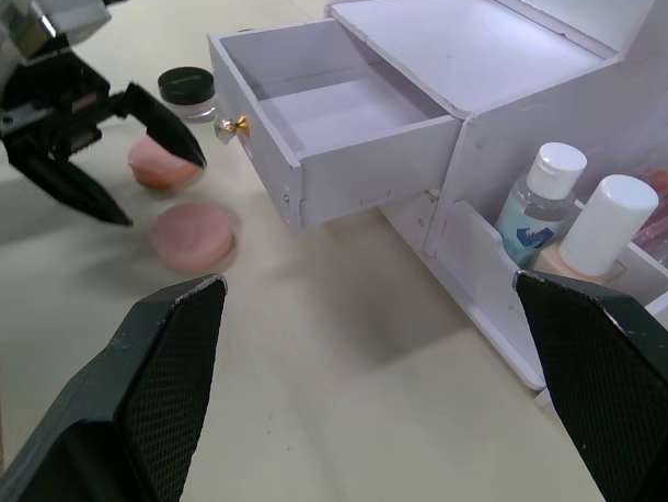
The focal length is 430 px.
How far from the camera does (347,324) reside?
26.6 centimetres

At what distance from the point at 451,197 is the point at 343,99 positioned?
0.357ft

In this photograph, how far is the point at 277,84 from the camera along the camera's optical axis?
0.299 metres

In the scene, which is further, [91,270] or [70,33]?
[91,270]

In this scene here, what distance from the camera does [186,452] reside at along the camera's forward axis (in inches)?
2.93

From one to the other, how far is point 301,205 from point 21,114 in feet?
0.557

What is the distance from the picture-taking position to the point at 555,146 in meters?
0.208

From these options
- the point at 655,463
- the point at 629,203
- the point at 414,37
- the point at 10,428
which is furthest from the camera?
the point at 414,37

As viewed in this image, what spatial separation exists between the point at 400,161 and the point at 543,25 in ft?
0.551

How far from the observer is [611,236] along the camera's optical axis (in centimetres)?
18.7

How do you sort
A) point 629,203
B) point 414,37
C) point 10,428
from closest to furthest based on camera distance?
point 629,203, point 10,428, point 414,37

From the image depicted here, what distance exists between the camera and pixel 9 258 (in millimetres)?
285

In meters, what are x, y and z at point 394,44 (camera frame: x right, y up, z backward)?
(0.037, 0.126, -0.259)

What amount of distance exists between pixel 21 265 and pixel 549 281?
12.50 inches

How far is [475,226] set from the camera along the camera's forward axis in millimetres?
242

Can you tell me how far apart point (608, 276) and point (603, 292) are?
157mm

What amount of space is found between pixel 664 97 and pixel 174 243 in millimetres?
347

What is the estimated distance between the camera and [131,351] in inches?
2.49

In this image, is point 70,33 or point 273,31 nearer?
point 70,33

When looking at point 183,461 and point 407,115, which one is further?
point 407,115

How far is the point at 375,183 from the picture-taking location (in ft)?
0.736

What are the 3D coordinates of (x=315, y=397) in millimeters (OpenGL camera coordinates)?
(-10, -80, -235)

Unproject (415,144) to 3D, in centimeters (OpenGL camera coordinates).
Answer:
(4.2, 5.4, -21.8)
